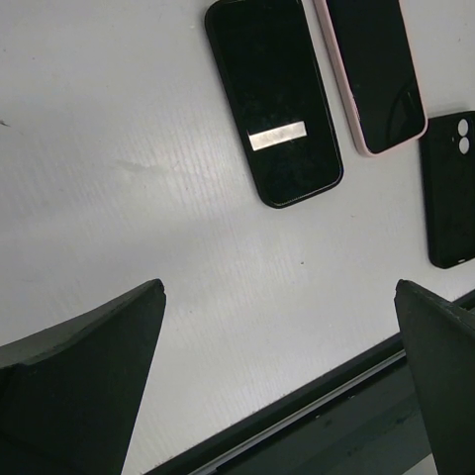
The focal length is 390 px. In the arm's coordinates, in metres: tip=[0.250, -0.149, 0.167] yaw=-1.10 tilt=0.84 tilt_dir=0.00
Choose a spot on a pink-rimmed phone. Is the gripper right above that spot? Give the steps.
Pink-rimmed phone: at (363, 30)
Where the gripper would land: (187, 237)
Error right in the image ≈ 0.143 m
Error up in the image ≈ 0.160 m
Image right, in the arm's axes = (cos(yaw), sin(yaw)) = (cos(-1.10), sin(-1.10)) = (0.454, -0.891)
Image up, in the arm's axes = (-sin(yaw), cos(yaw)) = (0.891, 0.454)
Move = error right × image right + error up × image up = 0.143 × (0.454, -0.891) + 0.160 × (0.891, 0.454) = (0.207, -0.055) m
Target = tip + move = (0.250, -0.149) + (0.207, -0.055) = (0.457, -0.204) m
Length of the move = √(0.207² + (-0.055)²) = 0.214 m
Lined up (within 0.02 m)? 0.214 ≥ 0.02, so no
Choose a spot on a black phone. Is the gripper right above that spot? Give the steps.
Black phone: at (259, 39)
Where the gripper would land: (187, 237)
Error right in the image ≈ 0.054 m
Error up in the image ≈ 0.141 m
Image right, in the arm's axes = (cos(yaw), sin(yaw)) = (cos(-1.10), sin(-1.10)) = (0.454, -0.891)
Image up, in the arm's axes = (-sin(yaw), cos(yaw)) = (0.891, 0.454)
Move = error right × image right + error up × image up = 0.054 × (0.454, -0.891) + 0.141 × (0.891, 0.454) = (0.150, 0.016) m
Target = tip + move = (0.250, -0.149) + (0.150, 0.016) = (0.400, -0.133) m
Length of the move = √(0.150² + 0.016²) = 0.151 m
Lined up (within 0.02 m)? 0.151 ≥ 0.02, so no
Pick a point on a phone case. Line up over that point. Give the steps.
Phone case: at (453, 173)
Where the gripper would land: (187, 237)
Error right in the image ≈ 0.266 m
Error up in the image ≈ 0.048 m
Image right, in the arm's axes = (cos(yaw), sin(yaw)) = (cos(-1.10), sin(-1.10)) = (0.454, -0.891)
Image up, in the arm's axes = (-sin(yaw), cos(yaw)) = (0.891, 0.454)
Move = error right × image right + error up × image up = 0.266 × (0.454, -0.891) + 0.048 × (0.891, 0.454) = (0.164, -0.215) m
Target = tip + move = (0.250, -0.149) + (0.164, -0.215) = (0.414, -0.364) m
Length of the move = √(0.164² + (-0.215)²) = 0.270 m
Lined up to begin with (within 0.02 m)? 0.270 ≥ 0.02, so no
